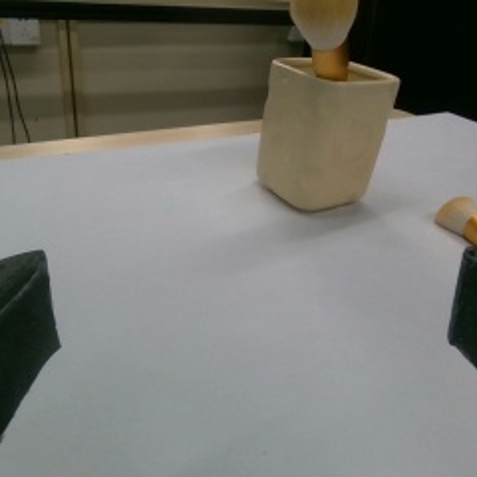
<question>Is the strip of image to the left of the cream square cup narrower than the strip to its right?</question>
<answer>no</answer>
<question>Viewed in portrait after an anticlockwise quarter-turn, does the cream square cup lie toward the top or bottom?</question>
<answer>top</answer>
